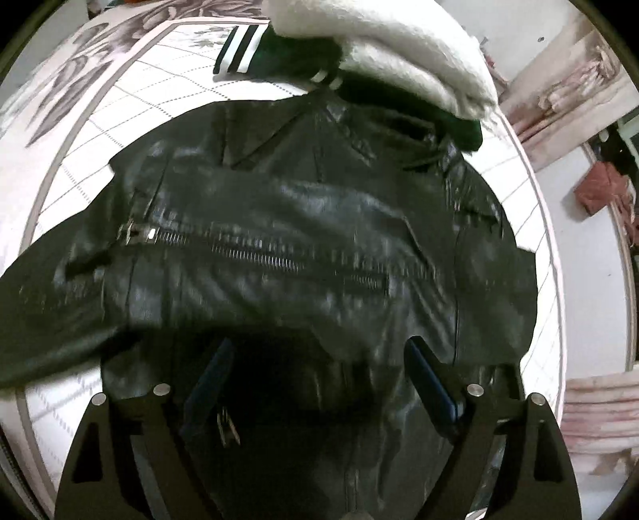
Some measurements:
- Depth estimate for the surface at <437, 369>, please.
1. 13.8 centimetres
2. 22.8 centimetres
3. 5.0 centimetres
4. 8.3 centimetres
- 4
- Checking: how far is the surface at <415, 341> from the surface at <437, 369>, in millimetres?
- 19 millimetres
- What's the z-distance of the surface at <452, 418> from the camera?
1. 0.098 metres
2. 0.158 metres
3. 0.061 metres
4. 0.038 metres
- 3
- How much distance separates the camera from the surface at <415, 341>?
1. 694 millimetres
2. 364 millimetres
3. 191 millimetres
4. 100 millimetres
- 4
